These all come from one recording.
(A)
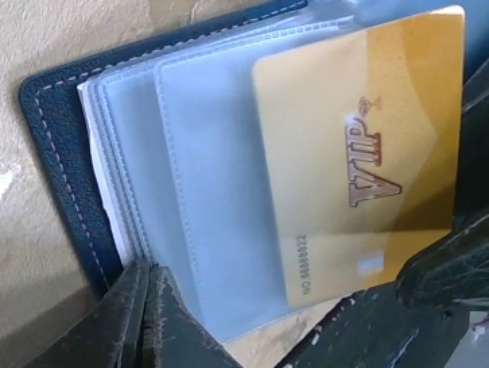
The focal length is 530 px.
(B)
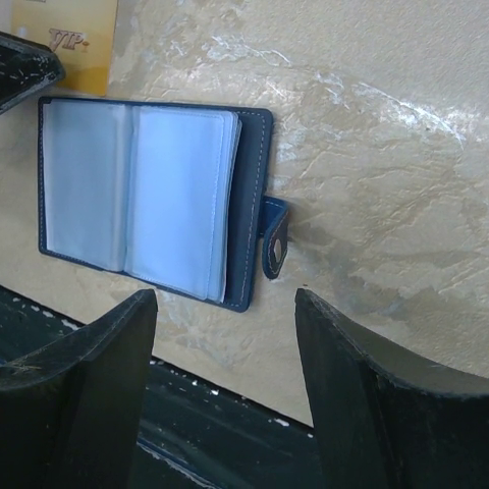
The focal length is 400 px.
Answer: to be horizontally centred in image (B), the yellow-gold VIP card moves right.
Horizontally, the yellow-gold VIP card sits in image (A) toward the right.
